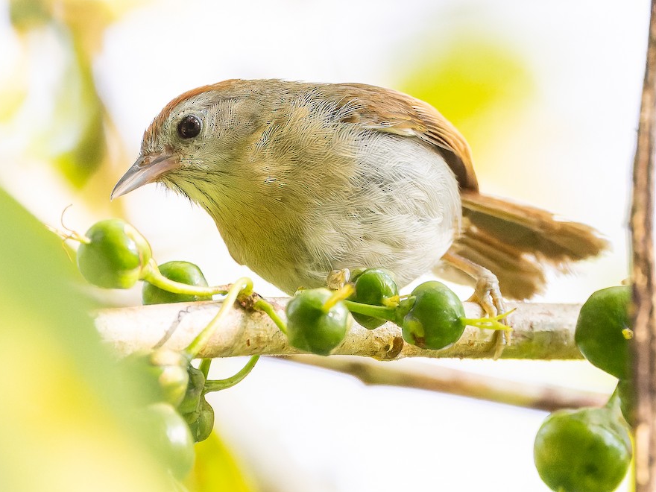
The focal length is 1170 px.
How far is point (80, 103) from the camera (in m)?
0.32
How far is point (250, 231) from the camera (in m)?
0.27
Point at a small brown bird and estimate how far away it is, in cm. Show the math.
Location: (347, 187)
Edges: (150, 130), (593, 255)
Apparent span = sqrt((593 - 150)^2 + (255 - 130)^2) = 460 px
Actual span: about 10.8 cm
Depth = focal length * actual span / apparent span = 1170 * 10.8 / 460 = 27.5 cm
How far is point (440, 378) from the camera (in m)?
0.25
